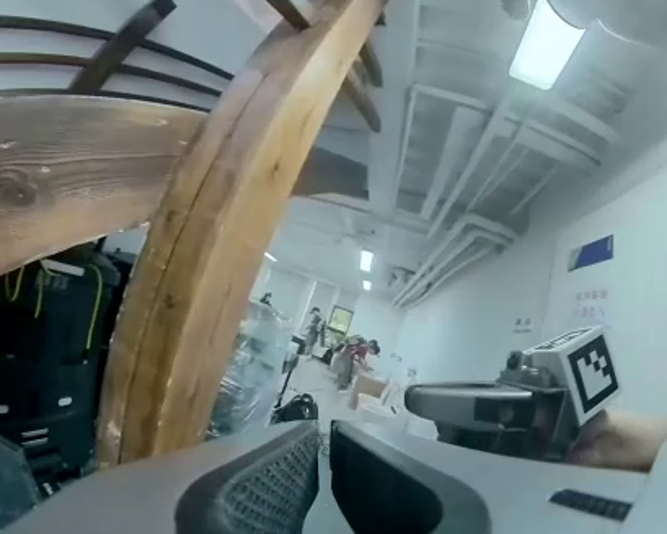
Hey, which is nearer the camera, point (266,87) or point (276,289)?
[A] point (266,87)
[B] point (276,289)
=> A
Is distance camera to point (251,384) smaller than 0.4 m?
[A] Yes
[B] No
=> B
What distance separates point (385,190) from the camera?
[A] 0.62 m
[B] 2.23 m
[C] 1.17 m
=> B
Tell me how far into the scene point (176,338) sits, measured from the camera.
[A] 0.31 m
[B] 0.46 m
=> A
